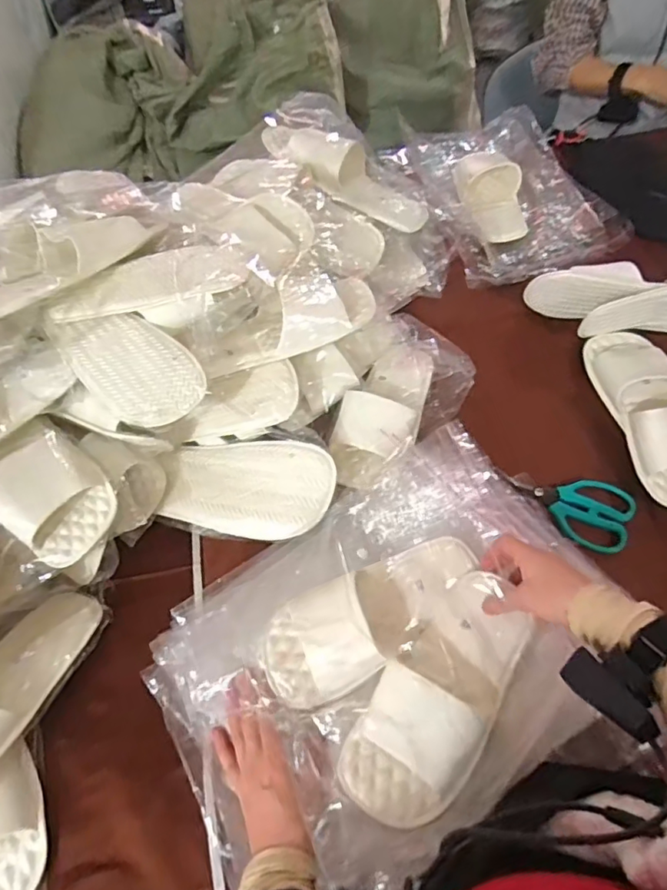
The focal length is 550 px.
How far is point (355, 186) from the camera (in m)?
0.789
